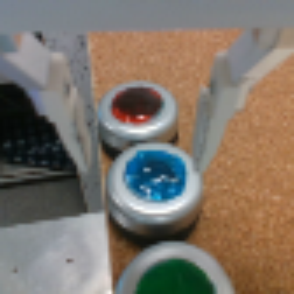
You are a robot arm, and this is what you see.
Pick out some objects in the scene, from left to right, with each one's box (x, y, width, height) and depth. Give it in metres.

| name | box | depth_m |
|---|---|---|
| silver metal plate | [0, 214, 112, 80] | 0.730 |
| black keyboard | [0, 116, 74, 56] | 1.947 |
| red push button | [112, 88, 49, 34] | 0.297 |
| blue push button | [122, 150, 64, 53] | 0.246 |
| green push button | [136, 259, 81, 35] | 0.207 |

